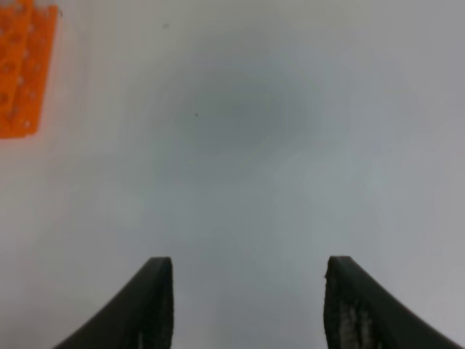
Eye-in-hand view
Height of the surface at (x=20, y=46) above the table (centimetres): 4.8
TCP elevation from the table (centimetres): 25.3
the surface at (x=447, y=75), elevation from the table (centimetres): 0.0
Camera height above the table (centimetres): 37.5
